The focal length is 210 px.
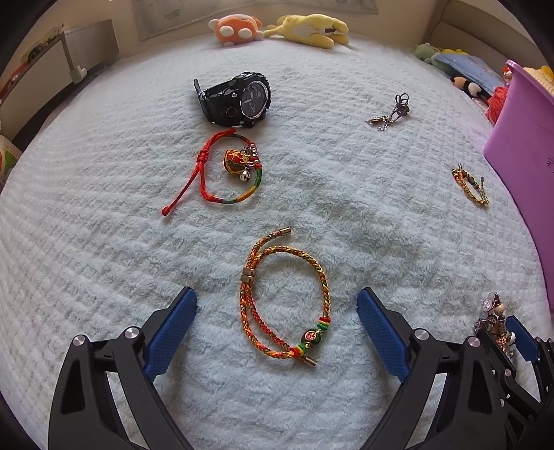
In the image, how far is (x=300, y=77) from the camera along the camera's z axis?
0.248 m

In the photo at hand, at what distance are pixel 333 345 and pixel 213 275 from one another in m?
0.074

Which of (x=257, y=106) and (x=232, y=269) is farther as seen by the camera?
(x=257, y=106)

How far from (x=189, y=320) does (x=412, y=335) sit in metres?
0.102

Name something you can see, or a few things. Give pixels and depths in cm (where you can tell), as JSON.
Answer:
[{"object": "bell", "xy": [244, 175], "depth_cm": 14.0}, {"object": "black watch", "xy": [242, 100], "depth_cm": 15.8}, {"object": "braided orange-red bracelet", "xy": [247, 311]}]

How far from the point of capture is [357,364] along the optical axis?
87 millimetres

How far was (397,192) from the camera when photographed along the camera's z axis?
14.1 centimetres

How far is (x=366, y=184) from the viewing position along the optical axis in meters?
0.144

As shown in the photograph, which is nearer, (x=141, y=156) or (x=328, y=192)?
(x=328, y=192)

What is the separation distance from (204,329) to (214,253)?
0.043 meters

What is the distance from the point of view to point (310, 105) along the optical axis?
20.3cm

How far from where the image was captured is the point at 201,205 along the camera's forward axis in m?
0.133

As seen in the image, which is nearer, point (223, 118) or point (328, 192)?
point (328, 192)

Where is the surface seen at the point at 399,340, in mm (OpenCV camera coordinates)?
(48, 43, 65)

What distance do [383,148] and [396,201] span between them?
2.55 inches

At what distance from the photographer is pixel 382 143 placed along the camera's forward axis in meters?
0.173

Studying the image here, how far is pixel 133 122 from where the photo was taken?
19.2cm

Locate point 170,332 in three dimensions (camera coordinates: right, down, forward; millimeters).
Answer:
(-46, 43, 75)
